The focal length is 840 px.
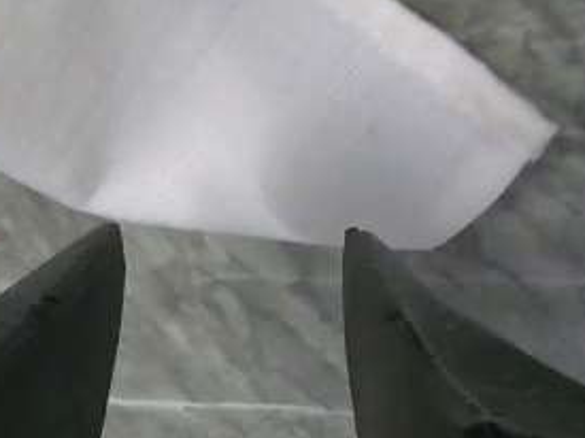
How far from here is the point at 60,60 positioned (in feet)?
0.546

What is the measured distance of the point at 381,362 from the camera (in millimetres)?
106

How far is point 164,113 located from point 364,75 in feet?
0.143

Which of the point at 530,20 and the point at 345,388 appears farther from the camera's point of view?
the point at 345,388

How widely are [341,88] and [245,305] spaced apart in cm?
7.2

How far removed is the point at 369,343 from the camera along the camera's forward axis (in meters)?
0.118

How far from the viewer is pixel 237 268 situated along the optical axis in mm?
213

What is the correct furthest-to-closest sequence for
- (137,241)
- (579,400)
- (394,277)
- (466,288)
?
(137,241), (466,288), (394,277), (579,400)

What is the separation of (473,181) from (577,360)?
2.11 inches

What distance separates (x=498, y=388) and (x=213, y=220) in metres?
0.114

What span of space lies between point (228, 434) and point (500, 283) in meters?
0.094

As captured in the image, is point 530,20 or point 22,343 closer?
point 22,343

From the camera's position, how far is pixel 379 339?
0.108 m

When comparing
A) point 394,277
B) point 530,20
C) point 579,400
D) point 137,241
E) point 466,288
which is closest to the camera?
point 579,400

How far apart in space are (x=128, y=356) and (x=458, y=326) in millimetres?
157

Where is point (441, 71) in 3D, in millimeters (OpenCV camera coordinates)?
(29, -29, 163)

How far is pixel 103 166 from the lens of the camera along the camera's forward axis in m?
0.183

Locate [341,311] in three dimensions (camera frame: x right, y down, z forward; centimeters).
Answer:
(1.2, 2.2, 20.9)

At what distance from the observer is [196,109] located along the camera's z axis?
17.6cm

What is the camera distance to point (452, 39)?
0.551 ft

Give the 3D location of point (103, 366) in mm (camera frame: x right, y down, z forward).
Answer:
(-31, 24, 136)

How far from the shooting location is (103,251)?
0.134 meters

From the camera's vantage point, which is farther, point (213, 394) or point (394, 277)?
point (213, 394)
